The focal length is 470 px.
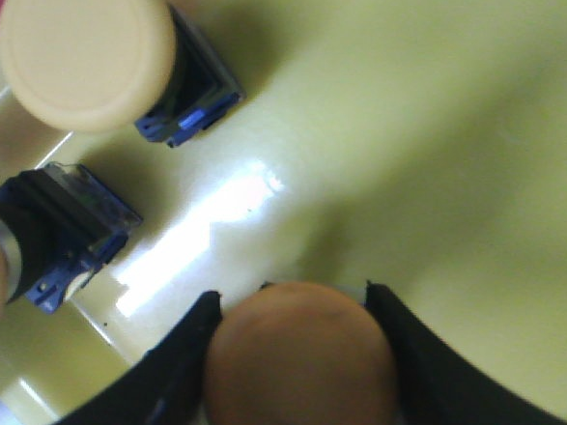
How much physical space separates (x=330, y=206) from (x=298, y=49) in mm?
58

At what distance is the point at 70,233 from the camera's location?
0.146 m

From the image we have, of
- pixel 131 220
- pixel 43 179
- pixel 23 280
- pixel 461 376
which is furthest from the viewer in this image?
pixel 131 220

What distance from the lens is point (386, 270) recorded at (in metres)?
0.174

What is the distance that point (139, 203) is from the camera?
184mm

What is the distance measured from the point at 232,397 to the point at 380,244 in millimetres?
101

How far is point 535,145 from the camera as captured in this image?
0.161m

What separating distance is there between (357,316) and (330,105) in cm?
9.6

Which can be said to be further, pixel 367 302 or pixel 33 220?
pixel 33 220

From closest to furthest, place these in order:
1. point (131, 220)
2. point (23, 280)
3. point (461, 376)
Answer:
point (461, 376), point (23, 280), point (131, 220)

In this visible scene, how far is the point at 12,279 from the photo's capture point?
0.401 ft

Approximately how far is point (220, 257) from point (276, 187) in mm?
35

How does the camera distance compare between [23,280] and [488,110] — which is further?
[488,110]

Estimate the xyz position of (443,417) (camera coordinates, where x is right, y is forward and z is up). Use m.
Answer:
(0.022, 0.065, -0.028)

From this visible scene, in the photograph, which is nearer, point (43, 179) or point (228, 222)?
point (43, 179)

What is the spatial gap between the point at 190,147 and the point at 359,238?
0.072 meters

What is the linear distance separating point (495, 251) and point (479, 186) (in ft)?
0.078

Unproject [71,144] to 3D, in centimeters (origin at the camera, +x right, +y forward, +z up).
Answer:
(-8.1, 18.5, 2.6)

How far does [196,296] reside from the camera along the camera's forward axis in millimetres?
186

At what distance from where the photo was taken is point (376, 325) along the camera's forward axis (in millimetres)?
93

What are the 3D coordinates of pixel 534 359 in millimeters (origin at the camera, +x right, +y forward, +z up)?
(90, 171, -53)

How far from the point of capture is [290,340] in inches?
3.50

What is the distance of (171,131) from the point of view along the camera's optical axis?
148 mm
